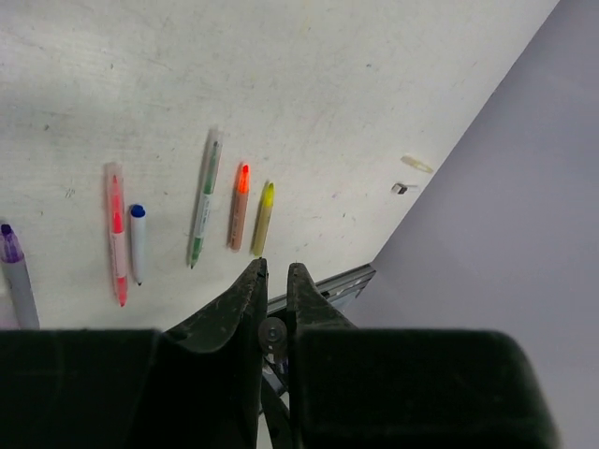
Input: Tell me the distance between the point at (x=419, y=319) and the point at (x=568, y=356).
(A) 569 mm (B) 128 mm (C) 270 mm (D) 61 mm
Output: C
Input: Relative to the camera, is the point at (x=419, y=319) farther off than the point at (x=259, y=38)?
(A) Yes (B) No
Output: A
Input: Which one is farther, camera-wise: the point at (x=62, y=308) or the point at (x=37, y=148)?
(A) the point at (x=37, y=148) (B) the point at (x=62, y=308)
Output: B
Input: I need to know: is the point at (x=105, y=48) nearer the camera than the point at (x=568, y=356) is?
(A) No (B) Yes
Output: B
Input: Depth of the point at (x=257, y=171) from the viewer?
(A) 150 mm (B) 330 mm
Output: B
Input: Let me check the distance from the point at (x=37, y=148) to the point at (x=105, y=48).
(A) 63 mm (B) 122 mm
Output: A
